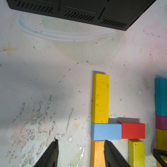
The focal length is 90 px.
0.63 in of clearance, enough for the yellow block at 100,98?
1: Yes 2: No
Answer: 2
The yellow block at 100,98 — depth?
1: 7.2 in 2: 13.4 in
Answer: 1
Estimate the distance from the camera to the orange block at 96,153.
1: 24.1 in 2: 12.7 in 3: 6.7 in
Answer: 3
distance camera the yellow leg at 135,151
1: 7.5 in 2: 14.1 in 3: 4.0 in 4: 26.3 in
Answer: 1
